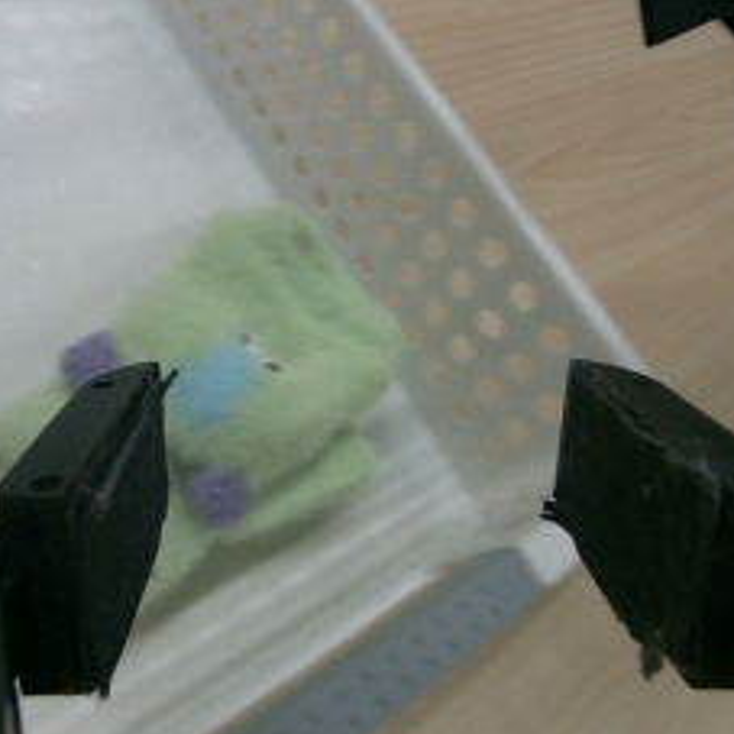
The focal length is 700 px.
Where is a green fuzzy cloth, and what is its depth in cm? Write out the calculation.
Position in the image: (257, 318)
Edges: (167, 269), (300, 520)
Span in pixels = √((300 − 167)² + (520 − 269)²) = 284 px
Actual span ≈ 7.5 cm
Distance from the camera = focal length × actual span / span in pixels = 700 × 7.5 / 284 = 18.5 cm
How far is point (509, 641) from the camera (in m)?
0.222
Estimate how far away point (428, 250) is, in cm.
21.8
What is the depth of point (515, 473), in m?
0.217
